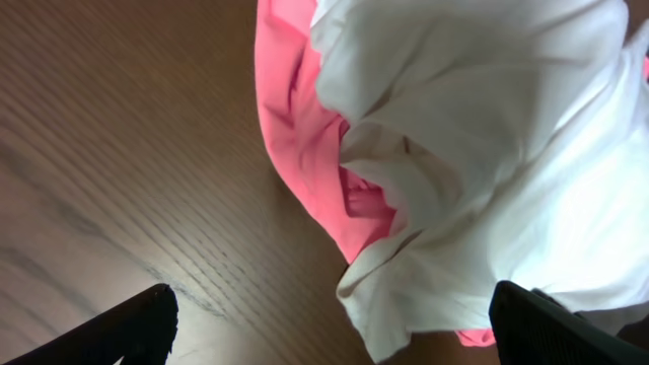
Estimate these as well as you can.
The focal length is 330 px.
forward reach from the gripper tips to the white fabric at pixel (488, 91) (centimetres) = 10
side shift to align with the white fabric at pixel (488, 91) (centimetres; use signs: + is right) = 8
